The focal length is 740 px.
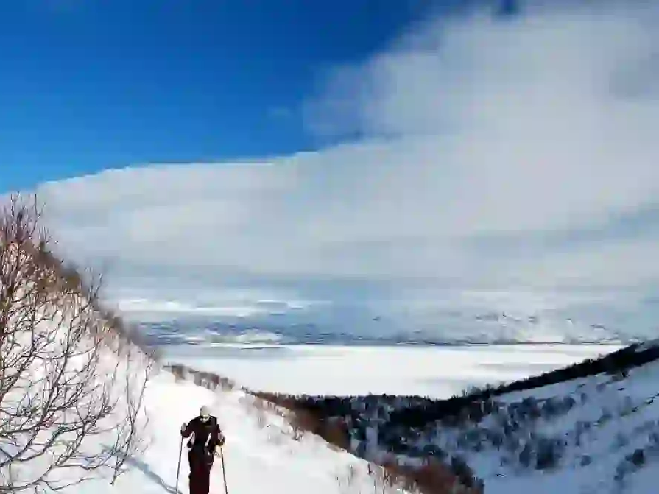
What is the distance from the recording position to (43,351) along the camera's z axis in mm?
8966

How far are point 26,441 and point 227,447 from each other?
7454mm

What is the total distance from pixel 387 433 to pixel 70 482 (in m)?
64.9

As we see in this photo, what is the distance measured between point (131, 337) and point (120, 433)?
975 centimetres

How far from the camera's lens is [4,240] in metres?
8.17

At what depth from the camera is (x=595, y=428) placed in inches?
1928

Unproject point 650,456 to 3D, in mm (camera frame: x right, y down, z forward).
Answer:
(16241, 10587, 38098)

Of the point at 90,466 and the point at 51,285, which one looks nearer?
the point at 51,285

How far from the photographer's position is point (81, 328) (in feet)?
35.8

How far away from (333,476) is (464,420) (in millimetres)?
53093

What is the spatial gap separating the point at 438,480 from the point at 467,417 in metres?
45.5

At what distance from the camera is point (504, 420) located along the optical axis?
2499 inches

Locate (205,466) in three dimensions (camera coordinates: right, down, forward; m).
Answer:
(-1.93, 3.40, 11.47)

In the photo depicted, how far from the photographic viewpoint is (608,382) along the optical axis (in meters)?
60.4

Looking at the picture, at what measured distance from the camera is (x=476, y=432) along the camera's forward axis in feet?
205

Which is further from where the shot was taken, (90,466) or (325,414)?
(325,414)

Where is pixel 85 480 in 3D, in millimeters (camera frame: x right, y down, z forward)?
(-3886, 3710, 11722)

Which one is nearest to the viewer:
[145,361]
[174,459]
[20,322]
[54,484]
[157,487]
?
[20,322]

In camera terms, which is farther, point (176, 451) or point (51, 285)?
point (176, 451)

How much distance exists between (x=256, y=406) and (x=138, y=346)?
4.49 meters

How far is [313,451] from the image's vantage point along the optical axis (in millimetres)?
20933

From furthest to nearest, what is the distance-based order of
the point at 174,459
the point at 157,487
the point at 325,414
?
the point at 325,414 → the point at 174,459 → the point at 157,487

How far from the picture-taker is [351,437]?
170 ft
